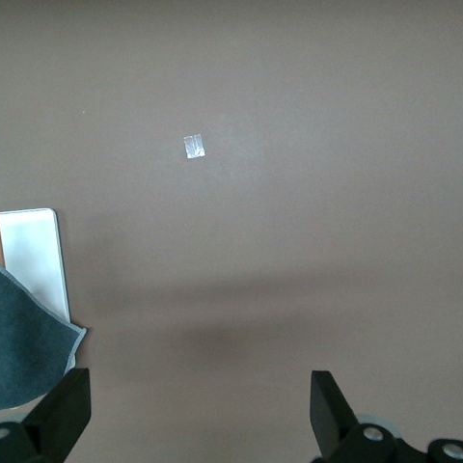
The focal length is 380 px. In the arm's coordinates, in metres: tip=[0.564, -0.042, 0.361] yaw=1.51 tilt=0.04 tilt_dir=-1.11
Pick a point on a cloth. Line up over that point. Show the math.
Cloth: pixel (9, 347)
Where the gripper would land: (228, 250)
Gap right in the picture ≈ -0.261 m
Gap up in the picture ≈ -0.096 m
Picture right, in the arm's axes = (cos(yaw), sin(yaw)) = (cos(1.51), sin(1.51)) = (0.061, 0.998)
Picture up, in the arm's axes = (-sin(yaw), cos(yaw)) = (-0.998, 0.061)
Move = gap right × picture right + gap up × picture up = -0.261 × (0.061, 0.998) + (-0.096) × (-0.998, 0.061) = (0.080, -0.266) m
Target = tip + move = (0.564, -0.042) + (0.080, -0.266) = (0.644, -0.308) m
Distance to move = √(0.080² + (-0.266)²) = 0.278 m
Lined up already (within 0.02 m)? 0.278 ≥ 0.02, so no
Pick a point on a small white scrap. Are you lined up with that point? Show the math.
Small white scrap: pixel (194, 144)
Where the gripper would land: (228, 250)
Gap right in the picture ≈ -0.045 m
Gap up in the picture ≈ 0.151 m
Picture right, in the arm's axes = (cos(yaw), sin(yaw)) = (cos(1.51), sin(1.51)) = (0.061, 0.998)
Picture up, in the arm's axes = (-sin(yaw), cos(yaw)) = (-0.998, 0.061)
Move = gap right × picture right + gap up × picture up = -0.045 × (0.061, 0.998) + 0.151 × (-0.998, 0.061) = (-0.153, -0.036) m
Target = tip + move = (0.564, -0.042) + (-0.153, -0.036) = (0.411, -0.078) m
Distance to move = √((-0.153)² + (-0.036)²) = 0.157 m
Lined up (within 0.02 m)? 0.157 ≥ 0.02, so no
